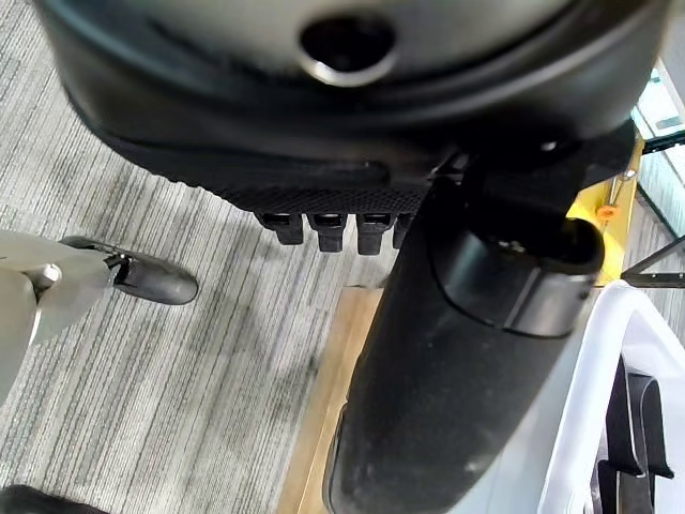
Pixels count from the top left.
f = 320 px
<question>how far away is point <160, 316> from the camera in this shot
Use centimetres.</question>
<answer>~52.9 cm.</answer>
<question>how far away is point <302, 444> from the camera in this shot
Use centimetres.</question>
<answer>~61.3 cm.</answer>
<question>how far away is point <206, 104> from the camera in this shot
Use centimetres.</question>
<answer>~4.9 cm.</answer>
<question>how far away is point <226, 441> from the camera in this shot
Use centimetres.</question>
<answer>~57.4 cm.</answer>
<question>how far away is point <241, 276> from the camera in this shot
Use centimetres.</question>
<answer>~58.2 cm.</answer>
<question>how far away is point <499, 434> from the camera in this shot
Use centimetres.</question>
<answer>~7.4 cm.</answer>
